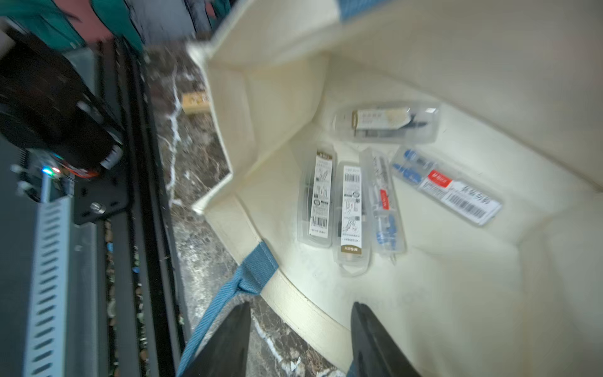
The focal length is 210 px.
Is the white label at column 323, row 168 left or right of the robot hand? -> right
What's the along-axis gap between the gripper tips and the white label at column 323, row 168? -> 193 mm
